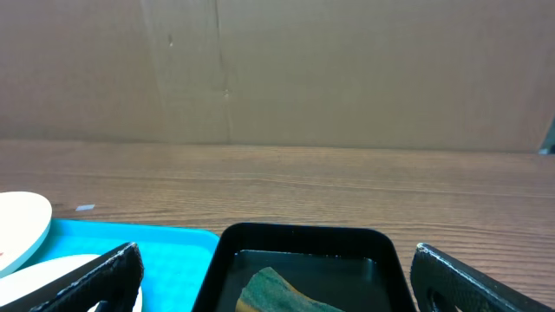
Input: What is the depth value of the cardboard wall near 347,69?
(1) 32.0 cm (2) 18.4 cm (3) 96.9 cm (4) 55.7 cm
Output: (4)
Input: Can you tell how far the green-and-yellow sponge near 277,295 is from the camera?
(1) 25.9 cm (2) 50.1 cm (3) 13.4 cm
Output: (1)
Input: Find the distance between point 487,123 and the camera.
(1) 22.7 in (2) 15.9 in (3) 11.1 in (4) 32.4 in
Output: (1)
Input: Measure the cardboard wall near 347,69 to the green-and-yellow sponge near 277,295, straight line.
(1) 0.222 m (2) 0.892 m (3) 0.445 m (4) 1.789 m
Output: (3)
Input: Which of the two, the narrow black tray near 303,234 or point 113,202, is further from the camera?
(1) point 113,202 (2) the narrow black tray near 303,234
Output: (1)
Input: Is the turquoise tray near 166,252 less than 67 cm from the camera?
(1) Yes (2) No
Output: (1)
